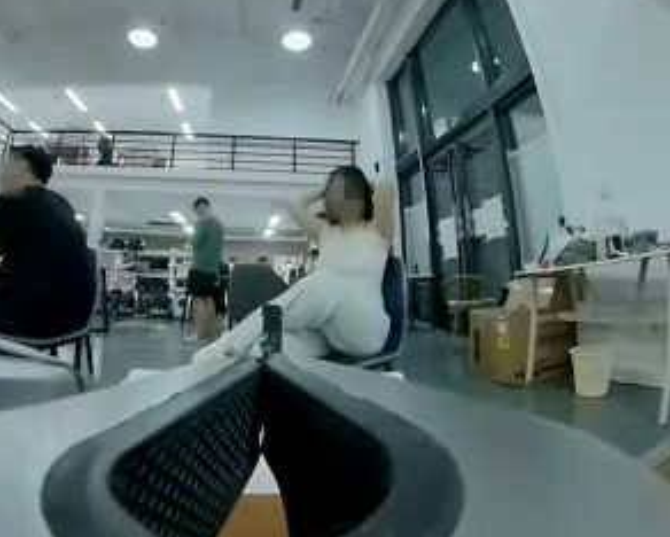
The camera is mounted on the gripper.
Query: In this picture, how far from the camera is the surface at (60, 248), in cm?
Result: about 108.2 cm
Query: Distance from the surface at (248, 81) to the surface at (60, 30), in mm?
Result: about 3900 mm
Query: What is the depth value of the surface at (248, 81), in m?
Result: about 6.171 m
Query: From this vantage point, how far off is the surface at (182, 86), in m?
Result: about 5.709 m
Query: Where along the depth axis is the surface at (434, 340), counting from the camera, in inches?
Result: about 155.0 in
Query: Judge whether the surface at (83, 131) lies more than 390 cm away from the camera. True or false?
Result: true
